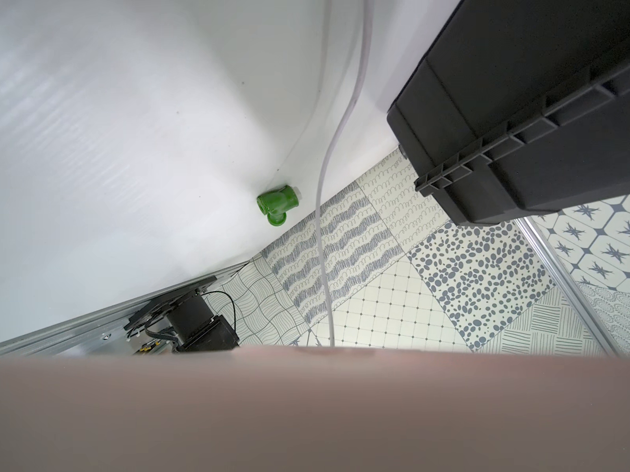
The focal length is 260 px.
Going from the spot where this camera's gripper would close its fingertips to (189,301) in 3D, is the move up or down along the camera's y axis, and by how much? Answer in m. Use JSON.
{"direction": "down", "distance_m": 0.058}

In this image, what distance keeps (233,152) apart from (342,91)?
90mm

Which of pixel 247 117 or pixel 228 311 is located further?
pixel 228 311

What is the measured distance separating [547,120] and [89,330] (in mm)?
467

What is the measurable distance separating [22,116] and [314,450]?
0.12m

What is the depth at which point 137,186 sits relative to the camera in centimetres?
14.3

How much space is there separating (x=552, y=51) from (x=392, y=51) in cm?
9.8

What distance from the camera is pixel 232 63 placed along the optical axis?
0.359 ft

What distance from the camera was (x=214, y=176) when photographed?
0.609ft

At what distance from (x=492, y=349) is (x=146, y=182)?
0.93 m

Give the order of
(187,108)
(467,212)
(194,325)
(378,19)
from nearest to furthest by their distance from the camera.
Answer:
(187,108)
(378,19)
(467,212)
(194,325)

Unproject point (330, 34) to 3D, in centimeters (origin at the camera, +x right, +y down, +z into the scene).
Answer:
(0.8, -9.5, 13.0)

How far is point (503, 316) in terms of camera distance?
29.50 inches

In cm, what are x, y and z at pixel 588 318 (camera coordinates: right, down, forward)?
(79.5, 22.3, 71.4)

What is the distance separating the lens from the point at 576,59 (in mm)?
139

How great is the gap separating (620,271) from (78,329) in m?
0.98

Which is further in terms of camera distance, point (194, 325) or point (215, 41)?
point (194, 325)

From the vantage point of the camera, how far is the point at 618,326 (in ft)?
2.16

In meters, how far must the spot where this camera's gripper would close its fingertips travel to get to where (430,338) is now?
0.78

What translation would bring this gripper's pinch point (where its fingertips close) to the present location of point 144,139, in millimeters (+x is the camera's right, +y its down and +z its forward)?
(-79, -87, 21)

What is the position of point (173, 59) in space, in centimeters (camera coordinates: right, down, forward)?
(-4.8, -5.7, 9.3)

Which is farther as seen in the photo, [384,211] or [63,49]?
[384,211]

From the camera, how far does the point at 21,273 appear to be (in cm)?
14.9

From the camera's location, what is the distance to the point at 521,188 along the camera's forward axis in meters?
0.22

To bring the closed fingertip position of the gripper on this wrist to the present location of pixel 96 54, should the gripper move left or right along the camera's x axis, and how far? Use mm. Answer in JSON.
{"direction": "left", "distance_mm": 69}

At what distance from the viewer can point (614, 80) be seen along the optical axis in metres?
0.13

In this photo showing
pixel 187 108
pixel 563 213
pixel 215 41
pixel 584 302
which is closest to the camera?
pixel 215 41
